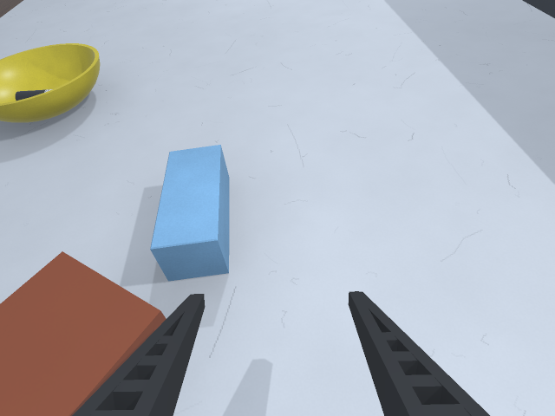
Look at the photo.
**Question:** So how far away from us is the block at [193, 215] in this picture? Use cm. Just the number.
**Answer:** 15.7

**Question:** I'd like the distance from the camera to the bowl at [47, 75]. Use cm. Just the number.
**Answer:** 31.5

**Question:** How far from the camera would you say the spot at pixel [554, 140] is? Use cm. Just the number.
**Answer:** 20.4

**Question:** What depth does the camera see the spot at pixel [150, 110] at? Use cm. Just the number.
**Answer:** 27.4

